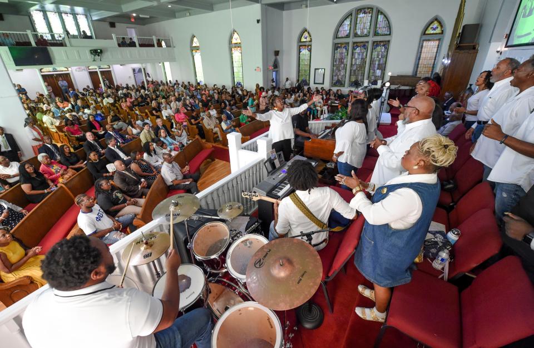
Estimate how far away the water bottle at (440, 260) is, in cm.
189.1
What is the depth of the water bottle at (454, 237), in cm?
199.0
